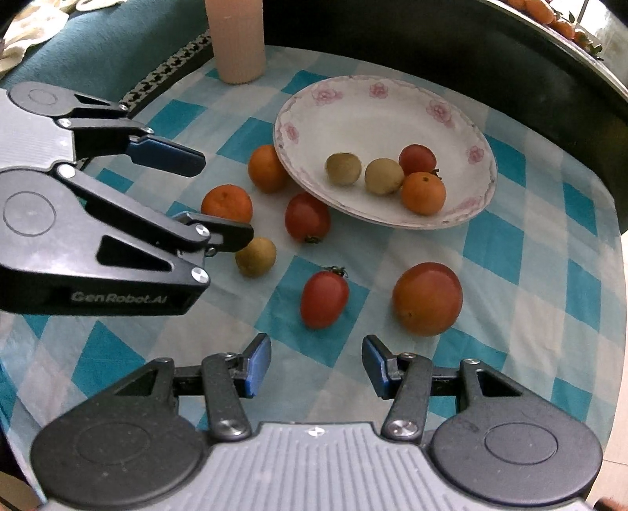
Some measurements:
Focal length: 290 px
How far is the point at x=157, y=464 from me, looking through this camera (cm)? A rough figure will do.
4
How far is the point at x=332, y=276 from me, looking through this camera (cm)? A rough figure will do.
16
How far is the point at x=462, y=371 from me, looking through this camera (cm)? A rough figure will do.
8
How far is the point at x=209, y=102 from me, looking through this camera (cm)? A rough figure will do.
25
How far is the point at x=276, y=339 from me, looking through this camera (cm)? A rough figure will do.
17
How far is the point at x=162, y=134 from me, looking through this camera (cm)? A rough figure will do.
23
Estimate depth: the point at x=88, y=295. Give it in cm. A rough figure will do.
6
